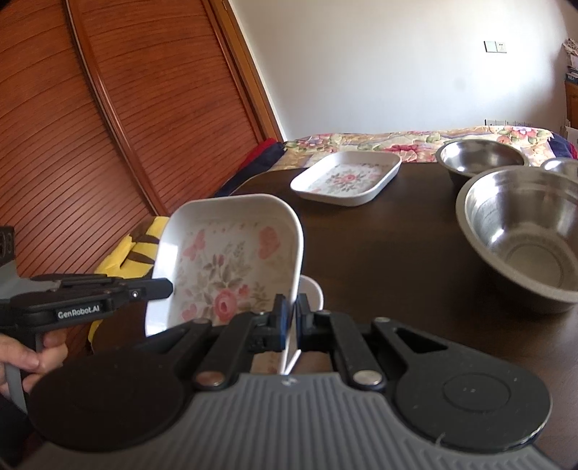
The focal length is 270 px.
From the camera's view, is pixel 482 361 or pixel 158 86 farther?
pixel 158 86

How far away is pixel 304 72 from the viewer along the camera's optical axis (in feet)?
6.322

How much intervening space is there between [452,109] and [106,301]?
2.190 meters

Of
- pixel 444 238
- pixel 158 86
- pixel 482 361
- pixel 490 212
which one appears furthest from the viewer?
pixel 158 86

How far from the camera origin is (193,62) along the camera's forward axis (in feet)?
3.134

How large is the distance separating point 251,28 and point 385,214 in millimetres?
2374

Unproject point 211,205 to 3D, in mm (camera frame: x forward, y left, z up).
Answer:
(202, 61, 26)

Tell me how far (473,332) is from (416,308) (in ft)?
0.172

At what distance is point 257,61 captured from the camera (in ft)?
6.594

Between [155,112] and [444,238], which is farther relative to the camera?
[155,112]

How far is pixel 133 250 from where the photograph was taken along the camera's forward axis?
67.2 cm

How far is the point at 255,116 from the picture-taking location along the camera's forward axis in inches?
51.35

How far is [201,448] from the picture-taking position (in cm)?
3.6

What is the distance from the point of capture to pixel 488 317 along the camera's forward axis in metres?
0.158

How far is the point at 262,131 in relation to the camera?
1.355 m

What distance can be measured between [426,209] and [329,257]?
0.432ft

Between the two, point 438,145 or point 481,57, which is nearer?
point 438,145

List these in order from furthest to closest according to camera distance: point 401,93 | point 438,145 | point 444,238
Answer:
point 401,93 > point 438,145 > point 444,238

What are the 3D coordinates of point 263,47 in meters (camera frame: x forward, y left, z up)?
(1.895, 0.234, 1.643)

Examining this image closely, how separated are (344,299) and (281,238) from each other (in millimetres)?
92

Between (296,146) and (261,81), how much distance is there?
119.0cm

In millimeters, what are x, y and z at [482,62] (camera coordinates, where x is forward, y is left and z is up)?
(1205, -1349, 1234)

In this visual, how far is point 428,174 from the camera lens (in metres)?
0.354
